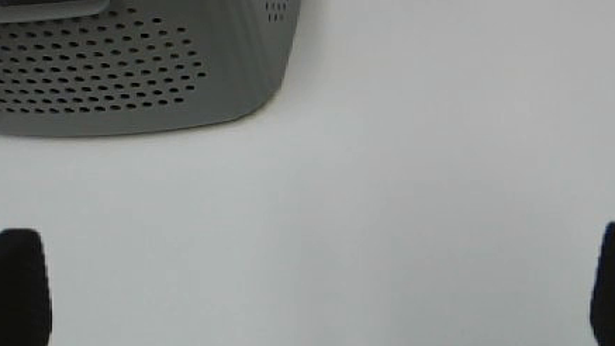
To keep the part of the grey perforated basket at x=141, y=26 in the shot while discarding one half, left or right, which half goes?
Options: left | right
right

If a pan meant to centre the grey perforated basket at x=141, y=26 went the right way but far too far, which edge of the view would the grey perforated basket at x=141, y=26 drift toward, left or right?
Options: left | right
right

